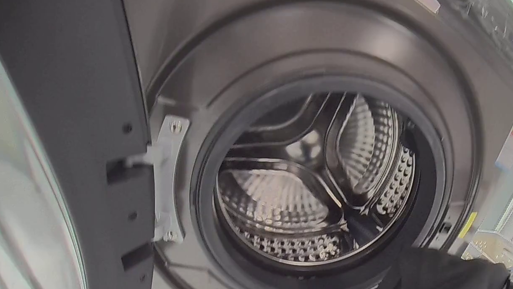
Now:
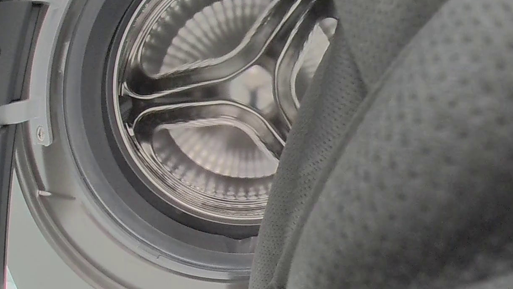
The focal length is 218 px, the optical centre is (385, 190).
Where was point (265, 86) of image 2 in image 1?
[315, 143]
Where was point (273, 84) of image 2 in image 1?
[322, 143]
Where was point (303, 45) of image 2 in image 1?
[346, 115]
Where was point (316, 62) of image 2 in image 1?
[356, 127]
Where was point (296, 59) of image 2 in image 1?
[341, 125]
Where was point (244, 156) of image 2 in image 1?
[295, 199]
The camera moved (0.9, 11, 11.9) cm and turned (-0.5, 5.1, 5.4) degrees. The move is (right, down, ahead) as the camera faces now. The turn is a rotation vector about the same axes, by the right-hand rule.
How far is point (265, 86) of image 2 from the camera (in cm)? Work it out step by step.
Same point in image 1: (315, 143)
Lens distortion: too large to triangulate
Depth by eye ≈ 34.9 cm
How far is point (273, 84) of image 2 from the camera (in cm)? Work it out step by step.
Same point in image 1: (322, 143)
Lens distortion: too large to triangulate
Depth by eye ≈ 35.4 cm
